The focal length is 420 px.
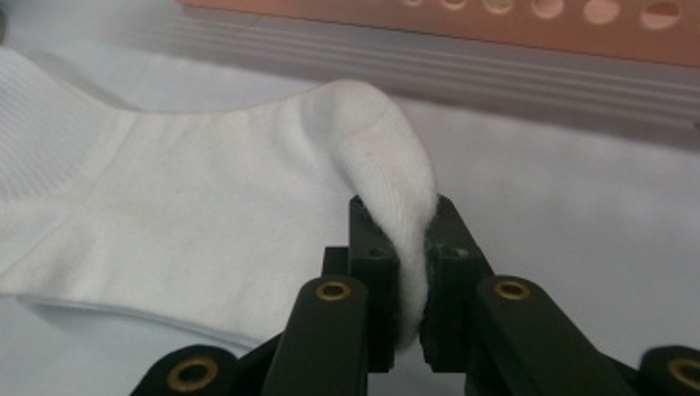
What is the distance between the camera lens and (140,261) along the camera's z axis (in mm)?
156

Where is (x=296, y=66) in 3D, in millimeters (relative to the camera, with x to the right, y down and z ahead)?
(-23, -56, 181)

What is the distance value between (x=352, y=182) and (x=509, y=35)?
0.279 ft

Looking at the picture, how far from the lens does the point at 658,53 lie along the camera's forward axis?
0.426 feet

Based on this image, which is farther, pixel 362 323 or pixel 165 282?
pixel 165 282

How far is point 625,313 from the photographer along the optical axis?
11.4cm

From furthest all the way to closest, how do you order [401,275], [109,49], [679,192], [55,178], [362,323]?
[109,49] → [55,178] → [679,192] → [401,275] → [362,323]

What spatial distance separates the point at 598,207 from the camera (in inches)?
4.94

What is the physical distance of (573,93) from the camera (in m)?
0.140

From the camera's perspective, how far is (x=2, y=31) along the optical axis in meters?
0.259

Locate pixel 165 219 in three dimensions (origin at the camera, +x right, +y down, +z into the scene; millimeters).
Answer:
(-71, 8, 163)

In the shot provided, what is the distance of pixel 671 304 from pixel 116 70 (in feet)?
0.818

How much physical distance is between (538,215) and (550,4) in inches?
2.59

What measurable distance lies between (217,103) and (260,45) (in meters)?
0.033

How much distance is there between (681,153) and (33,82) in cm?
27.0

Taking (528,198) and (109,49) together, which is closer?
(528,198)

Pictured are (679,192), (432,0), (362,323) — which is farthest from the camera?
(432,0)

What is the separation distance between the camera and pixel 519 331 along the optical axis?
0.061 metres

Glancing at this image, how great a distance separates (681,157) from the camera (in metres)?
0.123

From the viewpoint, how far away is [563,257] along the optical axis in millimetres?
123

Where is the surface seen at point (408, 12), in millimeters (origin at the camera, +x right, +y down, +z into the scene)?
(22, -69, 156)

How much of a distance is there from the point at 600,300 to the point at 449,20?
0.106m
